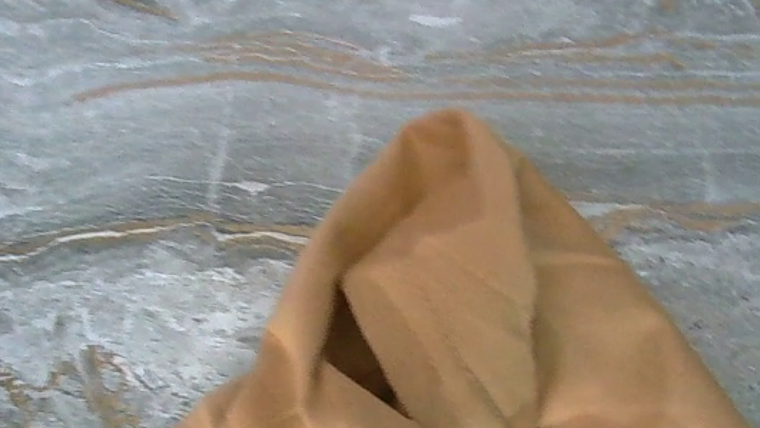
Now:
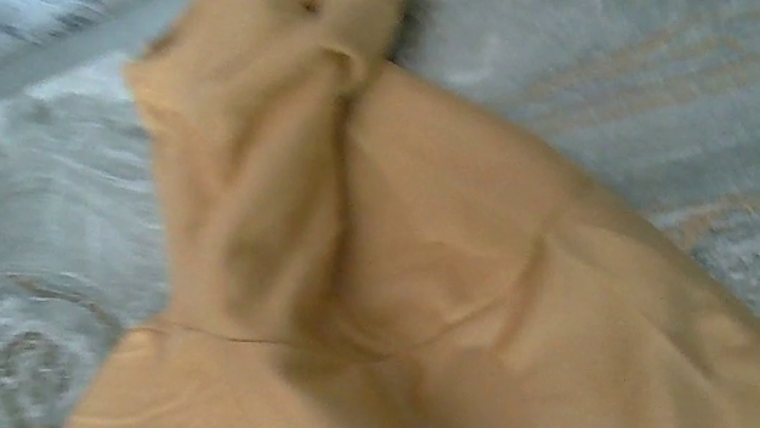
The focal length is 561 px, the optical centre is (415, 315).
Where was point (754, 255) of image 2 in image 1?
[660, 258]
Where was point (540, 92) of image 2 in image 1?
[501, 57]
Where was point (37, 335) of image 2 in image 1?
out of view
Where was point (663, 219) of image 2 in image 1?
[590, 209]
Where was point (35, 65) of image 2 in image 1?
out of view
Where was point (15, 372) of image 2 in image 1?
out of view
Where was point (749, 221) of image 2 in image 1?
[661, 226]
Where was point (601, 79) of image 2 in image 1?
[561, 62]
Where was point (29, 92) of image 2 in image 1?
out of view
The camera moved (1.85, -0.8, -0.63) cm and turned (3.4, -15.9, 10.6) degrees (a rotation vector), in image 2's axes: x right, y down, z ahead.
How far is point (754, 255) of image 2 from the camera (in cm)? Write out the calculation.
Match in image 1: (660, 258)
Lens distortion: small
Without the rotation = (660, 258) rotated by (-3.4, 15.9, -10.6) degrees = (858, 216)
Parallax in x = 858 - 754 = 104 px
Pixels from centre = 858 - 415 = 443 px
Depth = (focal length * move right - pixels from centre * move ahead) / parallax = (561 * 1.85 - 443 * (-0.63)) / 104 = (1037.85 - (-279.09)) / 104 = 1316.94 / 104 = 12.7 cm
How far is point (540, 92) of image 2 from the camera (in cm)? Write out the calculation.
Match in image 1: (501, 57)
Lens distortion: small
Without the rotation = (501, 57) rotated by (-3.4, 15.9, -10.6) degrees = (616, 53)
Parallax in x = 616 - 540 = 76 px
Pixels from centre = 616 - 415 = 201 px
Depth = (focal length * move right - pixels from centre * move ahead) / parallax = (561 * 1.85 - 201 * (-0.63)) / 76 = (1037.85 - (-126.63)) / 76 = 1164.48 / 76 = 15.3 cm
